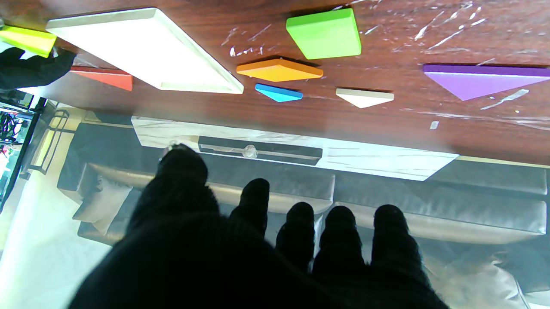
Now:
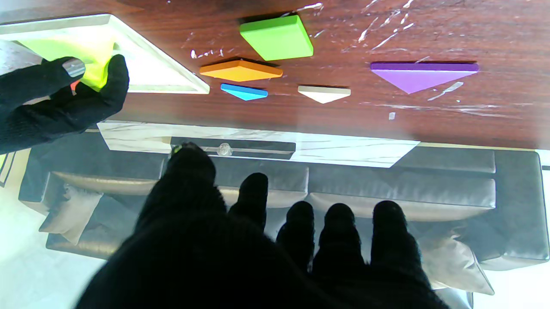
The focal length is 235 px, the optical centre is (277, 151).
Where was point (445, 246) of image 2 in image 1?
[484, 272]
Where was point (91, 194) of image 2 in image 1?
[121, 187]
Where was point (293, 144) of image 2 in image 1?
[320, 150]
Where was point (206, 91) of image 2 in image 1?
[240, 91]
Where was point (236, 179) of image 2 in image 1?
hidden
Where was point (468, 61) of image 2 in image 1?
[541, 65]
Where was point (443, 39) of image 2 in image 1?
[517, 38]
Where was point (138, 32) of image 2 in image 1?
[181, 28]
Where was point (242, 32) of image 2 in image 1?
[288, 27]
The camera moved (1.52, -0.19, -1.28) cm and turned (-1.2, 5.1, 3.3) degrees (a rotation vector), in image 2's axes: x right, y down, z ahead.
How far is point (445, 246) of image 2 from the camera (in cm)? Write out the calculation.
Match in image 1: (484, 272)
Lens distortion: small
With the camera's turn undone = (484, 272) rotated by (1.2, -5.1, -3.3) degrees = (454, 247)
Parallax in x = 454 - 445 = 9 px, too small to triangulate
Estimated depth: about 55.8 cm
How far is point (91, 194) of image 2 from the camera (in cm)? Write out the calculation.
Match in image 1: (121, 187)
Lens distortion: small
With the camera's turn undone = (121, 187) rotated by (1.2, -5.1, -3.3) degrees = (92, 194)
Parallax in x = 92 - 91 = 1 px, too small to triangulate
Estimated depth: about 75.8 cm
